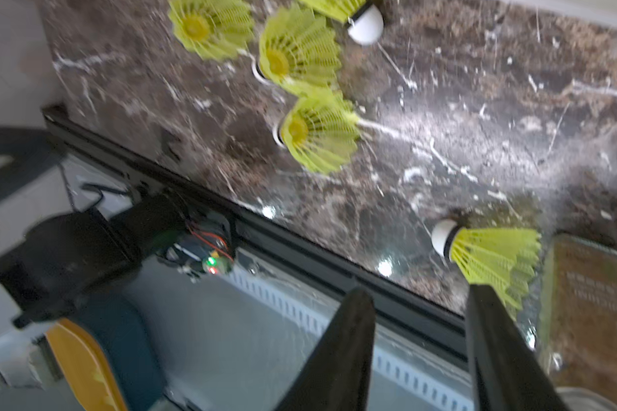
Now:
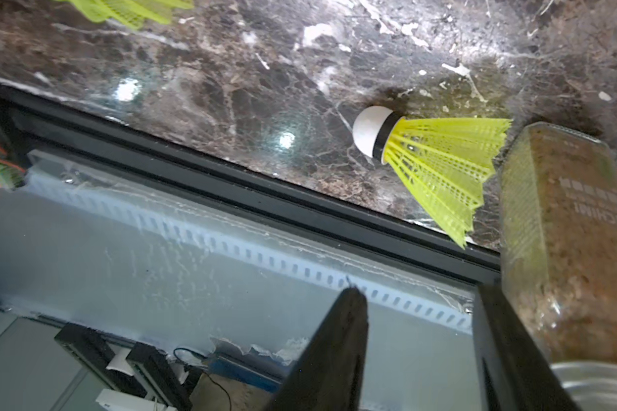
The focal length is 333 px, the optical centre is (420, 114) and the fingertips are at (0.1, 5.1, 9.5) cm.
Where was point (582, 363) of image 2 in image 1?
[569, 388]
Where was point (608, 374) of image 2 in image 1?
[586, 396]
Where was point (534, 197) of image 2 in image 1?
[550, 285]
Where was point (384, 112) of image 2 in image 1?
[451, 224]
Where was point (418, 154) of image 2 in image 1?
[471, 252]
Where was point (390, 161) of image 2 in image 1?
[454, 258]
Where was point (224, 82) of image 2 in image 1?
[357, 204]
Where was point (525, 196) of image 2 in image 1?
[546, 285]
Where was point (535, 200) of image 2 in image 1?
[550, 287]
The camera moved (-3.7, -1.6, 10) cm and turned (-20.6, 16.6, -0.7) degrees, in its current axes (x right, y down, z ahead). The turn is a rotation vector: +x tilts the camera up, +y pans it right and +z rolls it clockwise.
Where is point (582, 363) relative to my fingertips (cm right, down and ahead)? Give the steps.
Same point in image 1: (569, 388)
Lens distortion: small
With the camera's turn undone = (569, 388) rotated by (20.6, -16.6, 0.7) degrees = (445, 217)
Disparity in y = 217 - 363 = -146 px
Pixels from centre = 217 - 114 = 103 px
Depth = (focal length · move down - pixels from centre · move ahead) / disparity = (333 · (-1.6) - 103 · 10) / (-146) = (-532.8 - 1030) / (-146) = -1562.8 / (-146) = 10.7 cm
Right of the camera ≈ 5.2 cm
Down from the camera ≈ 7.5 cm
Offset = (right, down, depth) - fingertips = (5.2, 7.5, 10.7) - (0.1, 5.1, 9.5) = (5.1, 2.4, 1.2) cm
Between the fingers? no
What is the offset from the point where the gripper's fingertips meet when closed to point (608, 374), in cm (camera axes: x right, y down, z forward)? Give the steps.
Same point in image 1: (586, 396)
Lens distortion: small
With the camera's turn undone = (586, 396) rotated by (20.6, -16.6, 0.7) degrees = (457, 221)
Disparity in y = 221 - 374 = -153 px
Pixels from centre = 221 - 114 = 107 px
Depth = (focal length · move down - pixels from centre · move ahead) / disparity = (333 · (-1.6) - 107 · 10) / (-153) = (-532.8 - 1070) / (-153) = -1602.8 / (-153) = 10.5 cm
Right of the camera ≈ 6.0 cm
Down from the camera ≈ 7.7 cm
Offset = (right, down, depth) - fingertips = (6.0, 7.7, 10.5) - (0.1, 5.1, 9.5) = (5.9, 2.6, 1.0) cm
Between the fingers? no
